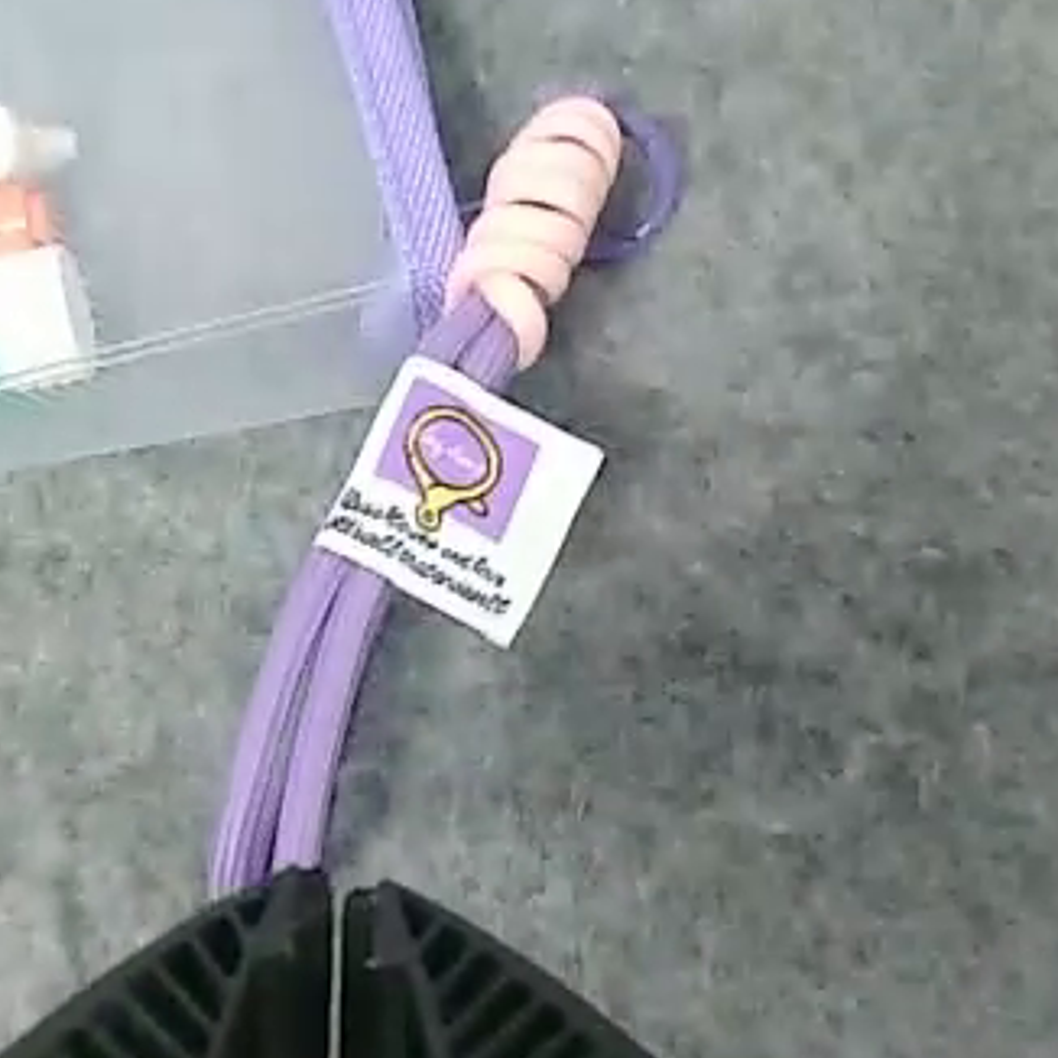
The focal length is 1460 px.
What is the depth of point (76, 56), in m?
0.253
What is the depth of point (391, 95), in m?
0.236
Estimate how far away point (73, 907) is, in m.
0.223
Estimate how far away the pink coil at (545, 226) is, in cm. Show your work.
Real size ≈ 1.7 cm
Edge pixels: (484, 201), (589, 244)
Size in pixels = √((589 - 484)² + (244 - 201)²) = 113 px
Distance from the camera = focal length × real size / size in pixels = 1460 × 1.7 / 113 = 22.0 cm
